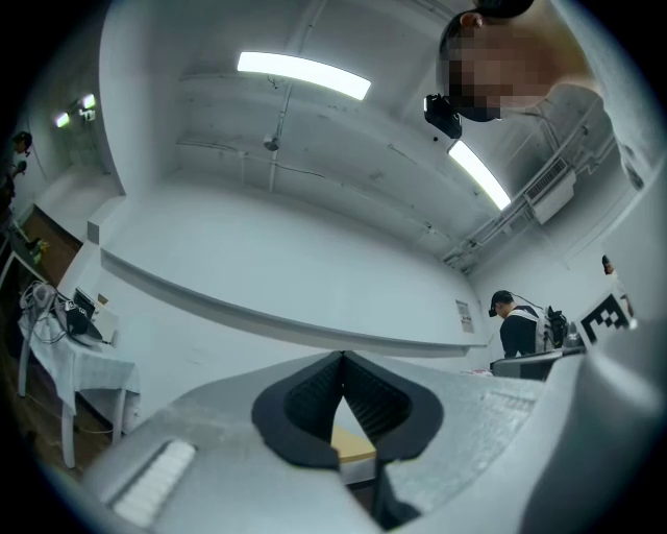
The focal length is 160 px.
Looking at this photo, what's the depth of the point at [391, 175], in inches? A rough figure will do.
It's 72 in away.
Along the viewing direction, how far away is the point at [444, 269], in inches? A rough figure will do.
It's about 99 in away.
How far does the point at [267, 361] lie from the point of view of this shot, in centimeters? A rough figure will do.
Roughly 107 cm from the viewpoint.
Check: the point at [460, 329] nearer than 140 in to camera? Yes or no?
Yes.
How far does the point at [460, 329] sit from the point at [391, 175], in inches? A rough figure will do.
My estimate is 93 in.
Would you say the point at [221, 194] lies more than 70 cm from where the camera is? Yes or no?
Yes.
